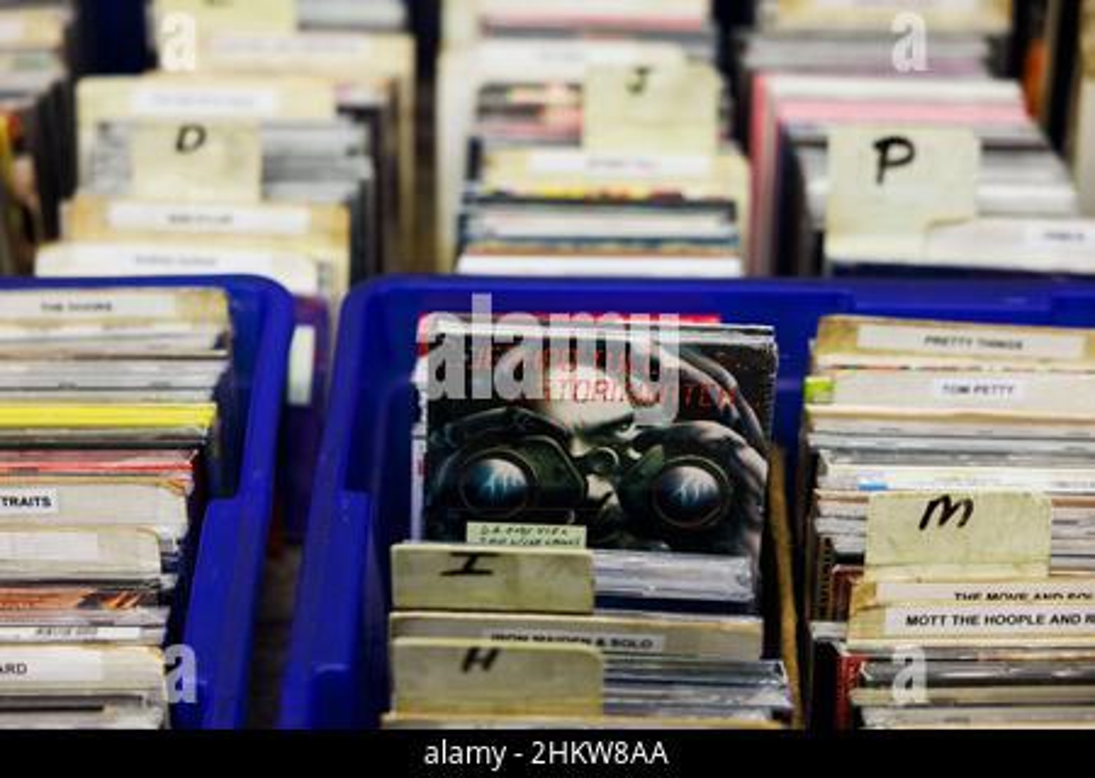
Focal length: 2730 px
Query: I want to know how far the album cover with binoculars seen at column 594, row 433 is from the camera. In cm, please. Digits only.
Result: 99.1
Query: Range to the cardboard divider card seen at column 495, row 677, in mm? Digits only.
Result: 899
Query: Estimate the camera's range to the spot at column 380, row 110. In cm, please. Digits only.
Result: 125.1
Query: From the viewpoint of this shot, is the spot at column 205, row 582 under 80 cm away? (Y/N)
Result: N
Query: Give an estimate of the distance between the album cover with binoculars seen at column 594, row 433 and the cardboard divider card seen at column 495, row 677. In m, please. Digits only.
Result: 0.125
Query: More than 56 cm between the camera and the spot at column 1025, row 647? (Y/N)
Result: Y
